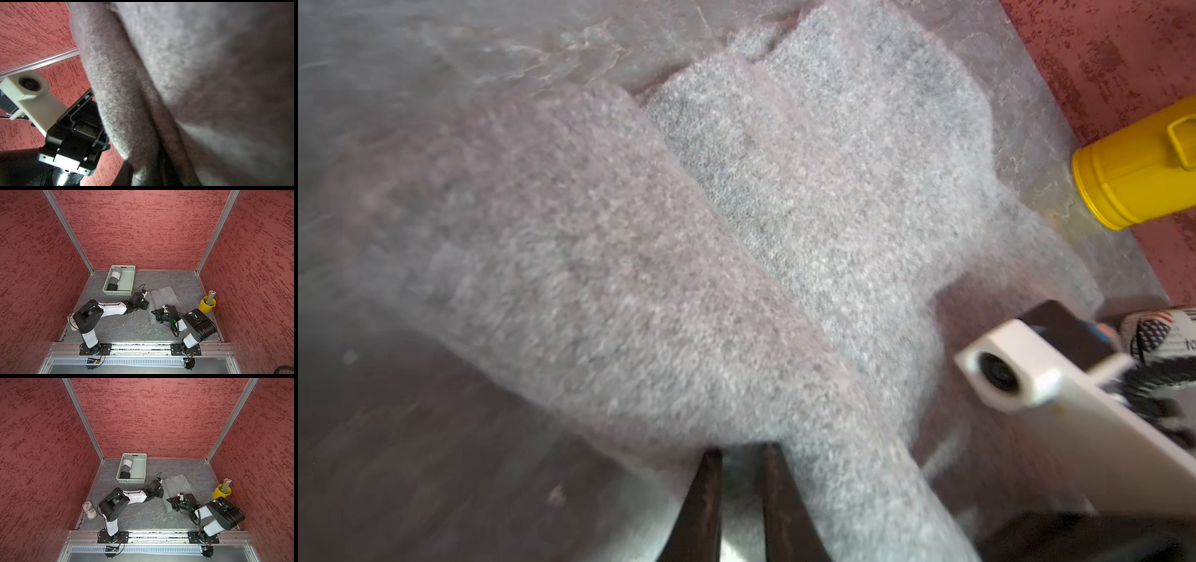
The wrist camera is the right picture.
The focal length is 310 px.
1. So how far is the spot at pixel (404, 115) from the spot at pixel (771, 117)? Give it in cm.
Close to 15.8 centimeters.
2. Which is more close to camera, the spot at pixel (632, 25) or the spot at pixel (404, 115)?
Going with the spot at pixel (404, 115).
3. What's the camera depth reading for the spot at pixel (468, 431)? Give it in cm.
Estimated at 10.9 centimeters.
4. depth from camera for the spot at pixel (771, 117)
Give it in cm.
It's about 16.6 centimeters away.
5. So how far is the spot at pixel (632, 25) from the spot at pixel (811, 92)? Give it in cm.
About 10.7 centimeters.
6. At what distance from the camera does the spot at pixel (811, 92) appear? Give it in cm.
Maybe 18.3 centimeters.
